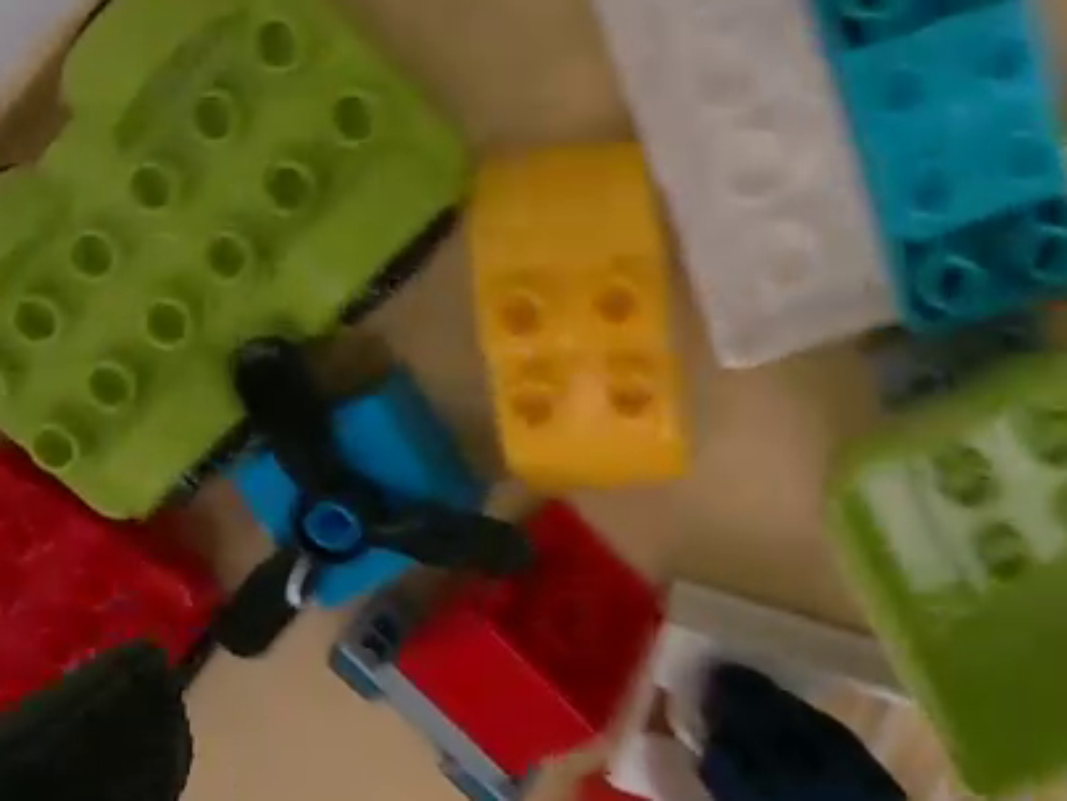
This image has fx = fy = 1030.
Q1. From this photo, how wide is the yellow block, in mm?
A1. 33

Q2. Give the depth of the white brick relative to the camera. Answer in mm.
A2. 172

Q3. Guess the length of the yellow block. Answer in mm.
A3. 62

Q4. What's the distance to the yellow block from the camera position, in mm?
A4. 176

